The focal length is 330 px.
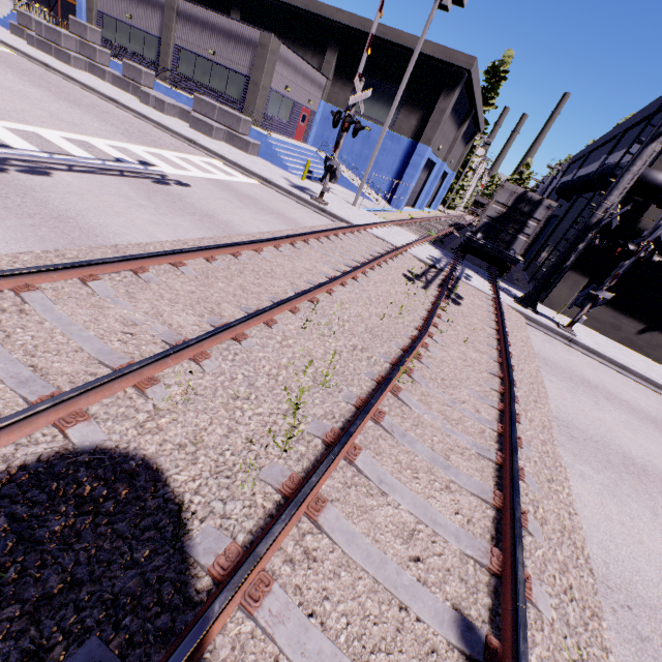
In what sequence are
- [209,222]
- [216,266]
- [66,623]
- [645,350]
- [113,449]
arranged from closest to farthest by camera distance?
[66,623], [113,449], [216,266], [209,222], [645,350]

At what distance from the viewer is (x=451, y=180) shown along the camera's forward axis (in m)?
42.9

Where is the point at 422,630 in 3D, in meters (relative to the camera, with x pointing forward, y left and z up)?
(2.68, -0.74, -2.43)

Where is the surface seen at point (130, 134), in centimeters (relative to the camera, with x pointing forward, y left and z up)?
(1405, 849, 832)

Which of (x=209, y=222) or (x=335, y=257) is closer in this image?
(x=209, y=222)

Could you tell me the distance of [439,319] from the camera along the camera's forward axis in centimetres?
921

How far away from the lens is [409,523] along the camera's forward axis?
3.47 metres

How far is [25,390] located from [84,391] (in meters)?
0.53

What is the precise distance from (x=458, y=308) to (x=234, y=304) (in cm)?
767

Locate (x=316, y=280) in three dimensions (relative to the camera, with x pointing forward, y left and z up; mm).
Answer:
(8023, 364, 1216)

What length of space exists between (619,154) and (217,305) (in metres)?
25.6

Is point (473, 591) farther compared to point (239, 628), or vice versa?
point (473, 591)

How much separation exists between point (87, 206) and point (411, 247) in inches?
492

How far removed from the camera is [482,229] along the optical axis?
16219mm

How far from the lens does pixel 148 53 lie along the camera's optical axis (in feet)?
80.1

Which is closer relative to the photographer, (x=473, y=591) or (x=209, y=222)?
(x=473, y=591)

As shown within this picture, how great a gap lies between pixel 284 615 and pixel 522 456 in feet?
14.7

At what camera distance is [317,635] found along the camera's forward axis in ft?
7.79

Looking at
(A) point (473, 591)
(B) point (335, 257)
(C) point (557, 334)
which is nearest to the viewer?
(A) point (473, 591)

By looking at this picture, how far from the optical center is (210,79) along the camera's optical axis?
23.0 meters

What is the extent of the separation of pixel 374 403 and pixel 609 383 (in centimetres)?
1056

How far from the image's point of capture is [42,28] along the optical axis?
22953 mm

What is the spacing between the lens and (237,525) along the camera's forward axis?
278 centimetres
